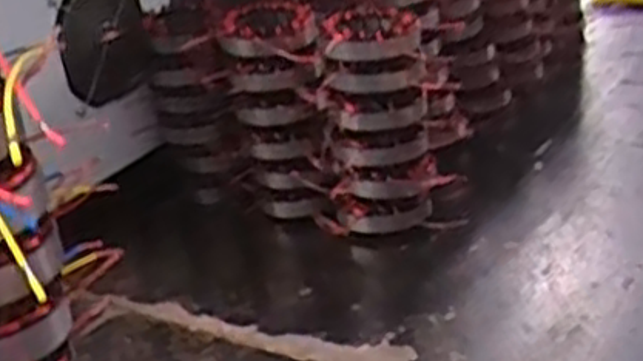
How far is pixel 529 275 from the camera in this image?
801mm

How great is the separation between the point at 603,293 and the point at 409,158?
0.214m

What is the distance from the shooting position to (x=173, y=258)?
2.995 ft

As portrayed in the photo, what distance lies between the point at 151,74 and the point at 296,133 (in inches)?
6.41

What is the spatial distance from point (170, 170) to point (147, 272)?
0.143m

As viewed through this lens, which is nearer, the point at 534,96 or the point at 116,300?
the point at 116,300

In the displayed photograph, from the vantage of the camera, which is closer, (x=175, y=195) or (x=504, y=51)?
(x=175, y=195)

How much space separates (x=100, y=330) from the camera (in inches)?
31.38

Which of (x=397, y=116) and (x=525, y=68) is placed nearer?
(x=397, y=116)

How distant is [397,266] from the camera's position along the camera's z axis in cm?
88.3

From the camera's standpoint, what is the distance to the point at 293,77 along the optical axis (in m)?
0.897

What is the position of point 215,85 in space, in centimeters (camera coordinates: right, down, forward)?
(-9.7, -8.6, 92.9)

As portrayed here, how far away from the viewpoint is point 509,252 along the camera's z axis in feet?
2.770

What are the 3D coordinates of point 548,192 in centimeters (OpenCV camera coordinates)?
(22.2, 1.1, 97.1)

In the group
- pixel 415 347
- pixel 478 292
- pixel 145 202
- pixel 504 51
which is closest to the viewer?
pixel 415 347

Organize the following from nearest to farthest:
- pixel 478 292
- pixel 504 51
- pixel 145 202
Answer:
1. pixel 478 292
2. pixel 145 202
3. pixel 504 51

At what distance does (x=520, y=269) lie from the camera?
81.1 cm

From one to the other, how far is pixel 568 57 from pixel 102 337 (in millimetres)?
756

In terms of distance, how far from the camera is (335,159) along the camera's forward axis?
0.901 metres

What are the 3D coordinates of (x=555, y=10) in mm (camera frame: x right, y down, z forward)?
(304, -221, 1295)

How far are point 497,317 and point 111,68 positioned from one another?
43.2cm

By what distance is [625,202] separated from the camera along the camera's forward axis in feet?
3.023

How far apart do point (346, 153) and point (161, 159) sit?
0.663ft
